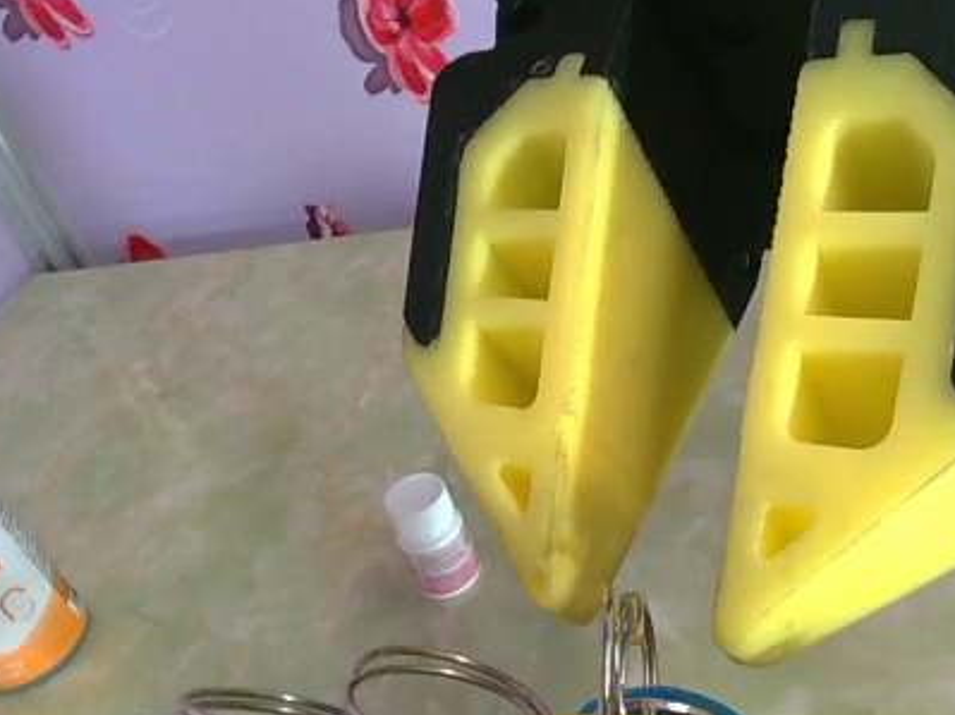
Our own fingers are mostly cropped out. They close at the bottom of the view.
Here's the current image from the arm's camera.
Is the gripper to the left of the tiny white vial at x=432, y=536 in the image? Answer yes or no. no
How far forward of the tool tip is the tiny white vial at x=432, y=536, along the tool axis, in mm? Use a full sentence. Ignoring sideways offset, the tiny white vial at x=432, y=536 is ahead of the fingertips along the approach axis by 241 millimetres.
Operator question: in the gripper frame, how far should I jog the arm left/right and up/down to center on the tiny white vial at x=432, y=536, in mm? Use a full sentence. The sideways and vertical offset from the gripper's axis to the tiny white vial at x=432, y=536 is 72 millimetres to the left and 158 millimetres down.
